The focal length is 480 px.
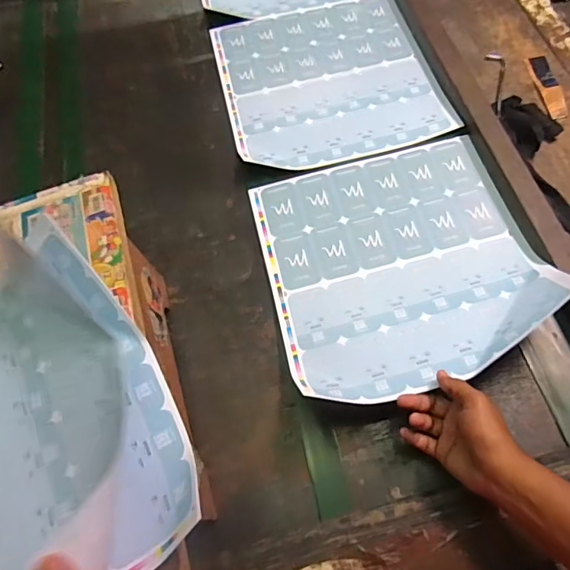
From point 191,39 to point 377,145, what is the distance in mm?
440

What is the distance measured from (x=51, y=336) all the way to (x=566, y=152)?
29.45 inches

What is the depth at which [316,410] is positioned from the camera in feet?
1.922

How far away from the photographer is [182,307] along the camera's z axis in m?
0.689

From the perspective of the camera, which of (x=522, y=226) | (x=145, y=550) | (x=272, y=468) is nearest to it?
(x=145, y=550)

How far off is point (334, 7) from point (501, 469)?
0.906 m

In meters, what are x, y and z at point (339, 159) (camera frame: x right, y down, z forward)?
(0.090, -0.198, 0.770)

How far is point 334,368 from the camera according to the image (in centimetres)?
57.1

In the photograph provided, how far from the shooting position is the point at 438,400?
1.718 feet

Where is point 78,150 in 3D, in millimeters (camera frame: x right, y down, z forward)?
(-334, -220, 861)

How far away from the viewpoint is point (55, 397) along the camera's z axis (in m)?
0.496

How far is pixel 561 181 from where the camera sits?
0.679 meters

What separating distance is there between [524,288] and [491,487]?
260 millimetres

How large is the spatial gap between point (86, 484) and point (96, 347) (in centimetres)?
12.0

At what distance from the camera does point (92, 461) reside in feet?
1.483

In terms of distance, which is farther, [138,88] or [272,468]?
[138,88]

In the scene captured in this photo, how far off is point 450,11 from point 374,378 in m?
0.757

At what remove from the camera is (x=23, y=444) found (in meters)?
0.493

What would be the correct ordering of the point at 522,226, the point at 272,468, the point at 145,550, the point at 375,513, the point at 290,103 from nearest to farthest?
the point at 145,550, the point at 375,513, the point at 272,468, the point at 522,226, the point at 290,103

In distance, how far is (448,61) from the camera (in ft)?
2.554

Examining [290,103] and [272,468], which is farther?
[290,103]

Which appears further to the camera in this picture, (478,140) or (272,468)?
(478,140)

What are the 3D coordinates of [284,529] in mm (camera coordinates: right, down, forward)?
(1, 269, 525)
